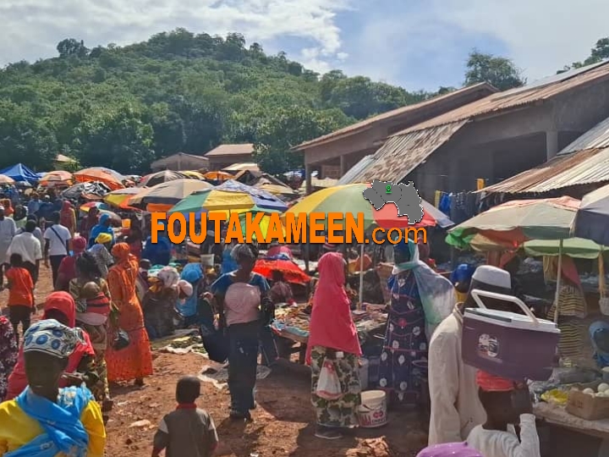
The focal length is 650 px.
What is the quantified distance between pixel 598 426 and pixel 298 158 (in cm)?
2943

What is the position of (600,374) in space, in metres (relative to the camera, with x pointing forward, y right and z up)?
(5.24, 2.44, -1.20)

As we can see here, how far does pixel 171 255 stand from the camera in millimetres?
13421

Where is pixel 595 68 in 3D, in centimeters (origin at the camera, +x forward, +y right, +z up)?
(1412, 643, 353)

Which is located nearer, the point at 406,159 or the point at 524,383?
the point at 524,383

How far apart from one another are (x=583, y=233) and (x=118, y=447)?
14.5 ft

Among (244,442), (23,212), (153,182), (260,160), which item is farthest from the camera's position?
(260,160)

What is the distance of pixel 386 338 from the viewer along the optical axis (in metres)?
6.23

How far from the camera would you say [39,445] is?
2660 millimetres

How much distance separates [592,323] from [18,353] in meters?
6.09

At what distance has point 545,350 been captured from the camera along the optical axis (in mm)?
2794

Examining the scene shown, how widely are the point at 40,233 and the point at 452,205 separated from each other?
30.2 feet

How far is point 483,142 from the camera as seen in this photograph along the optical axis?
45.7 feet

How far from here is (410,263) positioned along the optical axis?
19.2 ft

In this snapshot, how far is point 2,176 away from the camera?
101 ft

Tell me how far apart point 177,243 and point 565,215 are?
962 centimetres

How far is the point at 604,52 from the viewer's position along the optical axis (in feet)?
186

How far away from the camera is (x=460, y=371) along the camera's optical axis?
3.74m

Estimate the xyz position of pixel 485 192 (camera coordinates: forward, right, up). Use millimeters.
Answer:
(11188, 3149, 627)

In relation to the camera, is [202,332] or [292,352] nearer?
[202,332]

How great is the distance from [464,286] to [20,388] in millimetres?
3351

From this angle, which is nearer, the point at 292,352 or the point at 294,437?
the point at 294,437

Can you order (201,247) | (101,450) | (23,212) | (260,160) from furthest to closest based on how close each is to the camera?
(260,160) → (23,212) → (201,247) → (101,450)
